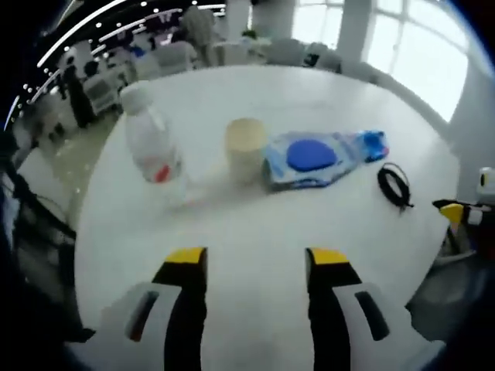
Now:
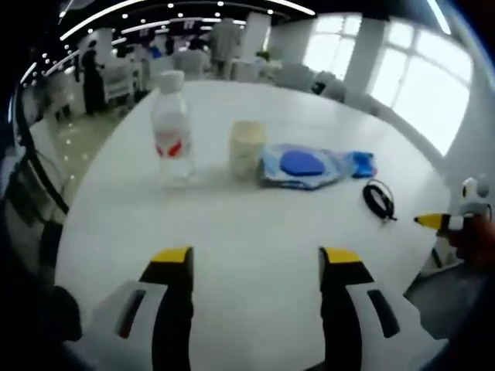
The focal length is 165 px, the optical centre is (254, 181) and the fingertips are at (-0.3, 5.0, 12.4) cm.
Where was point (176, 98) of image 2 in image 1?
[149, 116]
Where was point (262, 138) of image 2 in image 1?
[261, 139]
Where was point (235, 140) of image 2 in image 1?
[232, 149]
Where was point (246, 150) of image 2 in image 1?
[246, 158]
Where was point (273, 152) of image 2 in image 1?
[277, 146]
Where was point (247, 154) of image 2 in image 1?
[248, 161]
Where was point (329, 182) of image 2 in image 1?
[342, 173]
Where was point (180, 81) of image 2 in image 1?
[147, 95]
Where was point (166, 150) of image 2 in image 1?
[153, 177]
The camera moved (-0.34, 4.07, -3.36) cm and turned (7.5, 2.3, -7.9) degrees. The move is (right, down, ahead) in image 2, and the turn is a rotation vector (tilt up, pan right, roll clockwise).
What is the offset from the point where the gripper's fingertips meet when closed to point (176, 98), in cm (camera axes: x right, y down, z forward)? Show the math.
Same point in image 1: (149, 116)
Lens distortion: too large to triangulate
Estimated depth ≈ 16.4 cm
Right of the camera ≈ -9.3 cm
Down from the camera ≈ -10.0 cm
From the fingertips = (right, down, depth) − fingertips = (-9.3, -10.0, 16.4) − (-0.3, 5.0, 12.4) = (-9.0, -15.0, 4.0) cm
Is that point where the fingertips would close? no
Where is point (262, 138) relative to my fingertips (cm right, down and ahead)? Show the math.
Same point in image 1: (261, 139)
Lens distortion: small
With the camera's turn undone = (261, 139) rotated by (-7.5, -2.3, 7.9) degrees = (258, 162)
Disparity in y = 162 − 138 = 24 px
Pixels from centre = 162 − 181 = -19 px
Depth = (focal length × move down − pixels from centre × move ahead) / disparity = (165 × 4.07 − (-19) × (-3.36)) / 24 = (671.55 − 63.84) / 24 = 607.71 / 24 = 25.3 cm
Right of the camera = (x − centre x) × depth / focal length = (262 − 254) × 25.3 / 165 = 1.2 cm
Down from the camera = (y − centre y) × depth / focal length = (138 − 181) × 25.3 / 165 = -6.6 cm
From the fingertips = (right, down, depth) − fingertips = (1.2, -6.6, 25.3) − (-0.3, 5.0, 12.4) = (1.5, -11.6, 12.9) cm
Is that point where the fingertips would close? no
